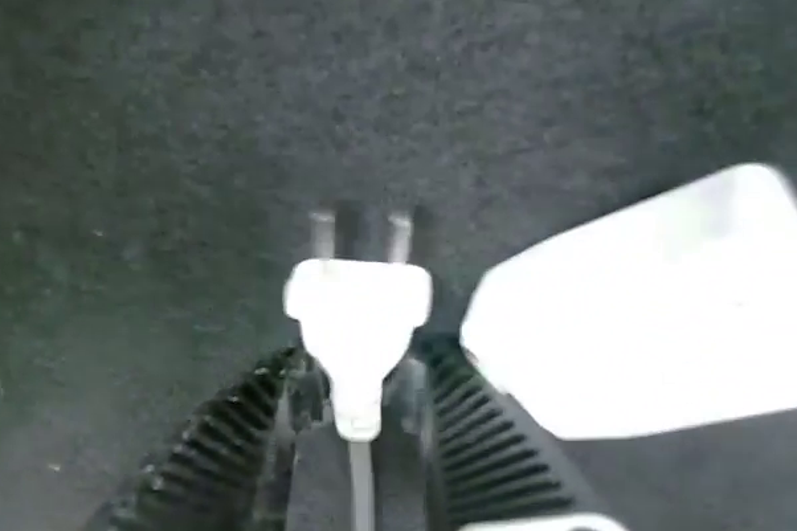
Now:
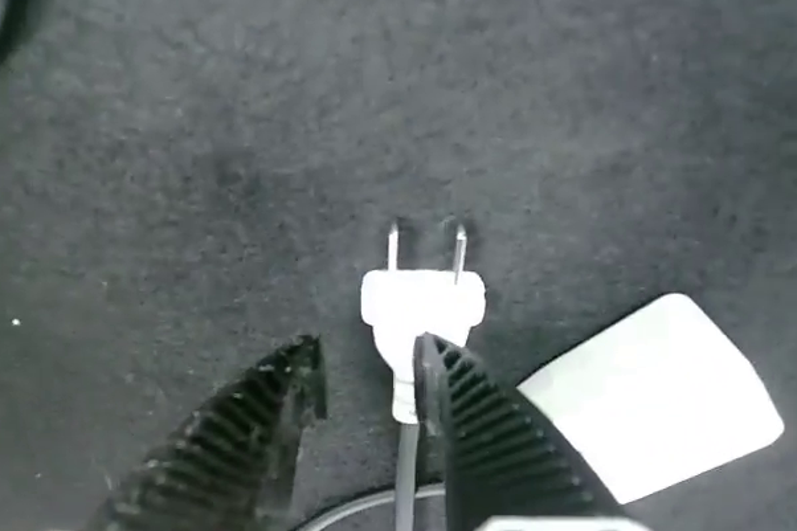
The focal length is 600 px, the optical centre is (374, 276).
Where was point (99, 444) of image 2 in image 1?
[17, 310]
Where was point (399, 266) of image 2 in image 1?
moved
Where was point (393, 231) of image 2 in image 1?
moved
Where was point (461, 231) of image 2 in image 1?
moved
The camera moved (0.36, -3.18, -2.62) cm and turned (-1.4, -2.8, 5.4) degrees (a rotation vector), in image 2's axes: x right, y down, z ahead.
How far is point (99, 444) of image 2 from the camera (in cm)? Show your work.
Match in image 1: (17, 310)
Lens distortion: small
Corrected for the turn = (17, 310) rotated by (1.4, 2.8, -5.4) degrees = (60, 326)
Shift in y = 326 - 444 = -118 px
Pixels from centre = 326 - 276 = 50 px
Depth = (focal length * move down - pixels from centre * move ahead) / shift = (600 * (-3.18) - 50 * (-2.62)) / (-118) = (-1908 - (-131)) / (-118) = -1777 / (-118) = 15.1 cm
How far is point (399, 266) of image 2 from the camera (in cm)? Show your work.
Match in image 1: it moved, so can't triangulate
Estimated depth ~ 11.5 cm
